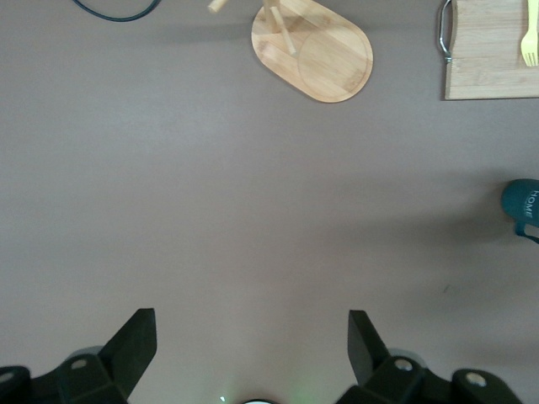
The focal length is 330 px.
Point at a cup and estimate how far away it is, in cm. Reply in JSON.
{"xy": [523, 206], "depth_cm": 54.2}
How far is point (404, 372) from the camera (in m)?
0.100
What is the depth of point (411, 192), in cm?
60.6
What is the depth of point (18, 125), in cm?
60.3
